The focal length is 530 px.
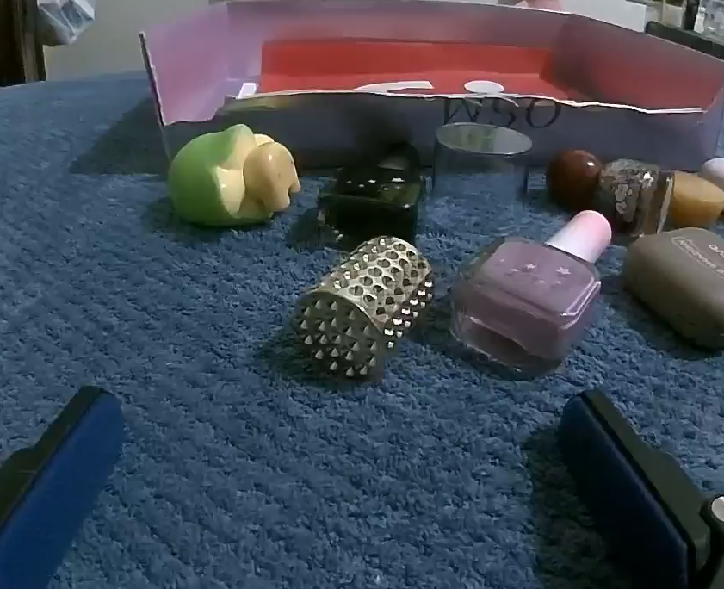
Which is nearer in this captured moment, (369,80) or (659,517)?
(659,517)

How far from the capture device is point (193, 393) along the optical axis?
123 mm

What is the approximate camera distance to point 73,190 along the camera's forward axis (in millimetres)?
220

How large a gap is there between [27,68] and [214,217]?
0.738m

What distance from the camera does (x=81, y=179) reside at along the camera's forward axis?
23.1 centimetres

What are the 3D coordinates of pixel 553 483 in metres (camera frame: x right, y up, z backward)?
(0.041, -0.041, -0.104)

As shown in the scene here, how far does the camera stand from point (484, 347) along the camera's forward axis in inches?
5.42

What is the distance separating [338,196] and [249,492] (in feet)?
0.344

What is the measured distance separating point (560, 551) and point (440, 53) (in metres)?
0.410

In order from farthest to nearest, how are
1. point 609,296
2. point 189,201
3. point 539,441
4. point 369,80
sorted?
point 369,80 → point 189,201 → point 609,296 → point 539,441

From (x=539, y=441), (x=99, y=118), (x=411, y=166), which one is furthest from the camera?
(x=99, y=118)

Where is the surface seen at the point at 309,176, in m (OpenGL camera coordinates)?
(-0.024, 0.053, -0.235)

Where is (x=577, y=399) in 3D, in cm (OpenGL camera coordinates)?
(4.5, -2.3, -10.3)

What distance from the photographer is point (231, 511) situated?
9.7cm

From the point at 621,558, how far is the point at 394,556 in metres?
0.045

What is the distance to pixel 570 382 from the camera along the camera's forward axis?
129 mm

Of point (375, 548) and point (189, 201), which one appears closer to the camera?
point (375, 548)

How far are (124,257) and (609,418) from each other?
158 mm

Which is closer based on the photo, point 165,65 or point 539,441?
point 539,441

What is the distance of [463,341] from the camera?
0.141 meters

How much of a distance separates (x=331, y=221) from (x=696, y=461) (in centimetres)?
13.4

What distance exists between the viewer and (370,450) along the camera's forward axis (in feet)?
0.367

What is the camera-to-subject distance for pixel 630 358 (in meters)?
0.136
